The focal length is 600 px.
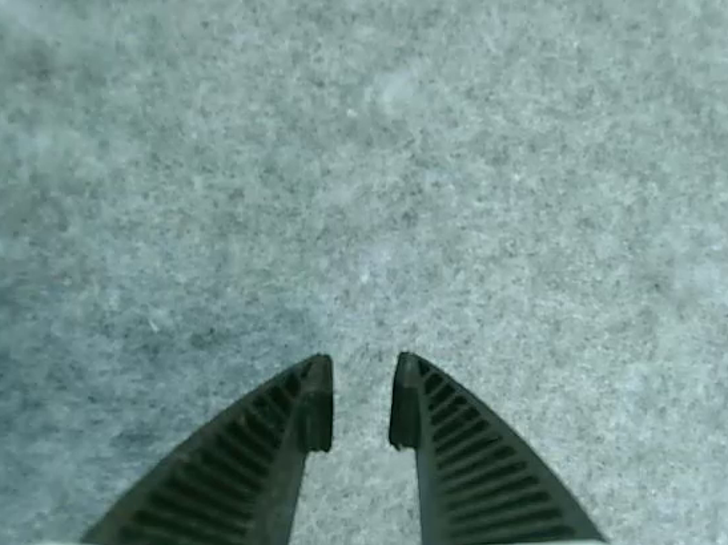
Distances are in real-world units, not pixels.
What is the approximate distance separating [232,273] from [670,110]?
0.149 meters

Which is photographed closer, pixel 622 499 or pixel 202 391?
pixel 202 391

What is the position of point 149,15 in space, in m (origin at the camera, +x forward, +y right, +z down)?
(0.151, -0.054, -0.065)

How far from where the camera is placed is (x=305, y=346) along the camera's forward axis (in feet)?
0.512

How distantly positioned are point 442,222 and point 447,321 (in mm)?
28

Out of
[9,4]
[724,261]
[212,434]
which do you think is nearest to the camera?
[212,434]

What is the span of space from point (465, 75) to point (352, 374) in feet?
0.303

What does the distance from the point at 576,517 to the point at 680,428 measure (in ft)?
0.402

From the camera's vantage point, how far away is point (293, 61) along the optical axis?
161 millimetres

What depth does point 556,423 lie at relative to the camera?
0.574 feet

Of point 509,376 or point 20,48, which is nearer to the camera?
point 20,48

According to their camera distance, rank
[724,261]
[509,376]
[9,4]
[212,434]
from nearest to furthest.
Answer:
1. [212,434]
2. [9,4]
3. [509,376]
4. [724,261]

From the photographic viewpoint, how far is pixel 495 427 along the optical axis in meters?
0.103

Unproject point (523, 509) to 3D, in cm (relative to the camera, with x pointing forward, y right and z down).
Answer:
(8.6, 2.2, 3.3)

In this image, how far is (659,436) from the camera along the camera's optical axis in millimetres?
184

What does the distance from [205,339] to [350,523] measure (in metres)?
0.059

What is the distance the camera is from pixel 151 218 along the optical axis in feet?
0.485

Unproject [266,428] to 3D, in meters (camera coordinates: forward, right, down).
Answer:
(0.104, -0.017, 0.027)

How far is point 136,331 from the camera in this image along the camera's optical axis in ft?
0.476

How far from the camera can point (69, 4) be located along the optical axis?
0.480 feet

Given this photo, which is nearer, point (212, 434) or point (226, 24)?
point (212, 434)

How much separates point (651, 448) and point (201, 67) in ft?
0.548

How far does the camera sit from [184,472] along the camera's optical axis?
0.091 metres
